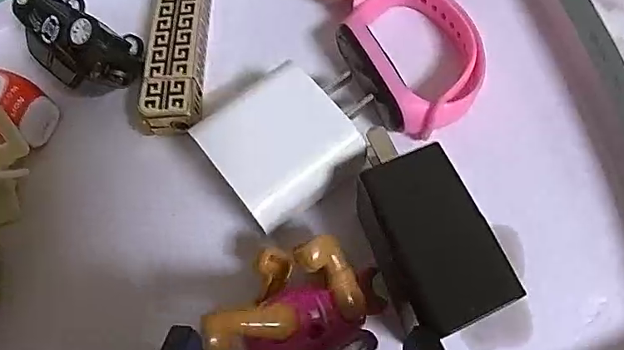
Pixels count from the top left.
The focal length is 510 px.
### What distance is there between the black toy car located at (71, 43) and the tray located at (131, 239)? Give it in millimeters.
75 millimeters

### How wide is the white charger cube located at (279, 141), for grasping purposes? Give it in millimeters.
40 millimeters

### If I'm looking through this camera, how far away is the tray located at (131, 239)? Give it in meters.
0.176 meters

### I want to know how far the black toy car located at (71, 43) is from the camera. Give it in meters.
0.166 meters

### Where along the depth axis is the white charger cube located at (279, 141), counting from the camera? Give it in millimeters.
152 millimeters

